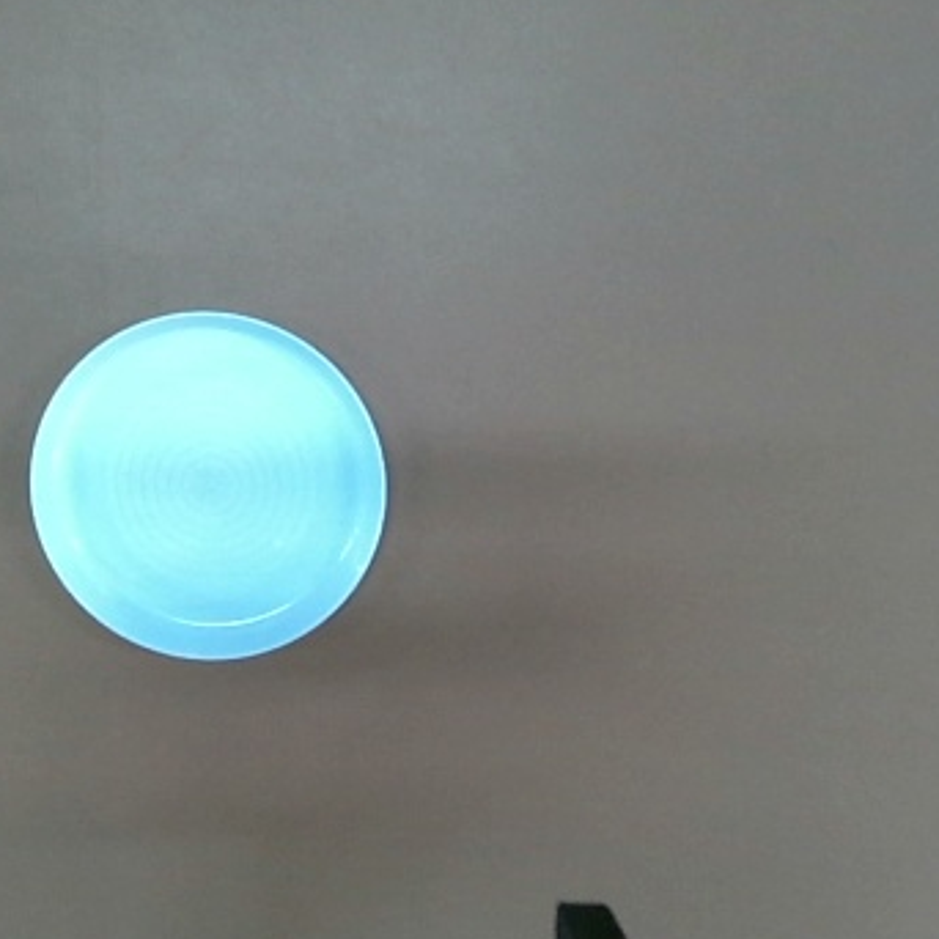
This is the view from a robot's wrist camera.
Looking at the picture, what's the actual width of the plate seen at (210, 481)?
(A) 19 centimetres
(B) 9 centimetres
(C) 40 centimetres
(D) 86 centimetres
(A) 19 centimetres
